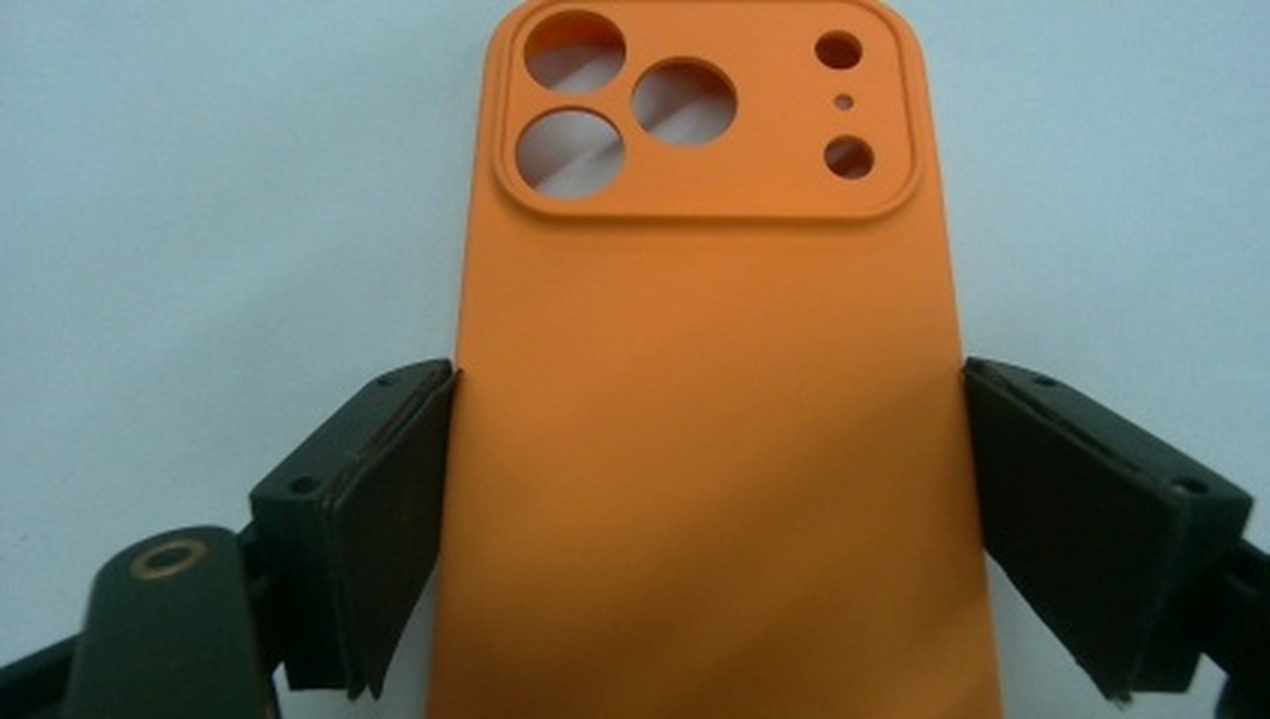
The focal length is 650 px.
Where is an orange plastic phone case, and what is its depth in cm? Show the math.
Pixel: (711, 552)
Opposite edges: (459, 359), (959, 359)
Apparent size = 959 - 459 = 500 px
Real size ≈ 6.7 cm
Distance from the camera = focal length × real size / apparent size = 650 × 6.7 / 500 = 8.7 cm
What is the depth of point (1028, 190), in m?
0.116
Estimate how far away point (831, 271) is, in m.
0.089
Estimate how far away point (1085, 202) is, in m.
0.115
